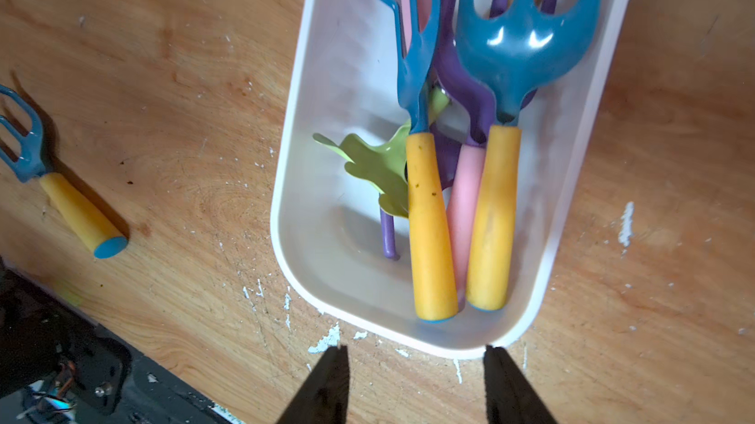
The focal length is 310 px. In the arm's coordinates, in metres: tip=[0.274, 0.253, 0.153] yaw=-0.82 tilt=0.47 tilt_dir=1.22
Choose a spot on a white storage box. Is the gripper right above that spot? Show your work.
White storage box: pixel (338, 271)
Where the gripper would land: (458, 279)
Gap right in the picture ≈ -0.087 m
Gap up in the picture ≈ -0.007 m (measured in the arm's xy plane; from this camera angle, the point appears above the landing spot)
Picture right, in the arm's axes = (cos(yaw), sin(yaw)) = (cos(-0.82), sin(-0.82)) = (0.682, -0.731)
Picture up, in the arm's axes = (-sin(yaw), cos(yaw)) = (0.731, 0.682)
Move = gap right · picture right + gap up · picture up = -0.087 · (0.682, -0.731) + (-0.007) · (0.731, 0.682) = (-0.064, 0.059) m
Goal = tip + move = (0.274, 0.253) + (-0.064, 0.059) = (0.210, 0.312) m
Distance to move = √((-0.064)² + 0.059²) = 0.087 m
Lined up (within 0.02 m)? 0.087 ≥ 0.02, so no
